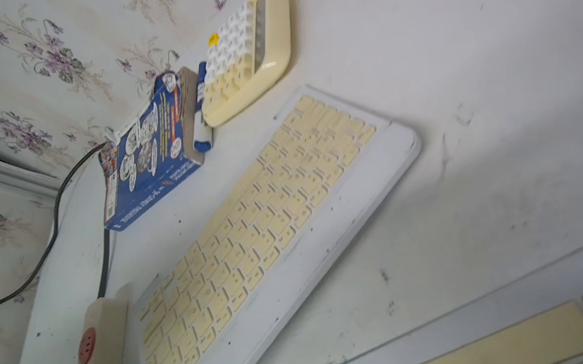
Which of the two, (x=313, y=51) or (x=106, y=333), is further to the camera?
(x=106, y=333)

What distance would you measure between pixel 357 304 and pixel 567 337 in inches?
4.10

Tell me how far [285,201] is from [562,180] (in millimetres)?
179

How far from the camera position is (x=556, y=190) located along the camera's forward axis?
146 millimetres

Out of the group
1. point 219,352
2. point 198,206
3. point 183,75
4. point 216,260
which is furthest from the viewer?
point 183,75

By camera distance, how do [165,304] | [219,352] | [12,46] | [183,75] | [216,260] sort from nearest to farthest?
[219,352] → [216,260] → [165,304] → [183,75] → [12,46]

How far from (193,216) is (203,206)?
0.018 metres

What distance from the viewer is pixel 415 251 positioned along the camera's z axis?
0.183 metres

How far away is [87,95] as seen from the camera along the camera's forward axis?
2.271 feet

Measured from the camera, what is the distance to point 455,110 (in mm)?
196

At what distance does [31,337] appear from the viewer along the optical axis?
63.8 cm

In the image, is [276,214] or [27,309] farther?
[27,309]

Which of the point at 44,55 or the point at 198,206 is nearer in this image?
the point at 198,206

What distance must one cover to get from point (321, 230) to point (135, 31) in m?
0.533

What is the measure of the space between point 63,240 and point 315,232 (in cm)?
65.4

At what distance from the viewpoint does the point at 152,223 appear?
437 millimetres

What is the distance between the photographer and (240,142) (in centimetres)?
35.3

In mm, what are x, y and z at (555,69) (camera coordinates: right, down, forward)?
(136, -53, 165)

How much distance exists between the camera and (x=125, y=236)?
19.05 inches

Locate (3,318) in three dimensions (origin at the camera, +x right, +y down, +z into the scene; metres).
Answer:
(-0.569, 0.257, 0.690)

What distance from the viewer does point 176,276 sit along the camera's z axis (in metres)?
0.344

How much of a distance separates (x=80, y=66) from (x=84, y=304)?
1.286 ft

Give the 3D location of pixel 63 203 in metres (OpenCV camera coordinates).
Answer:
(-0.501, 0.049, 0.780)
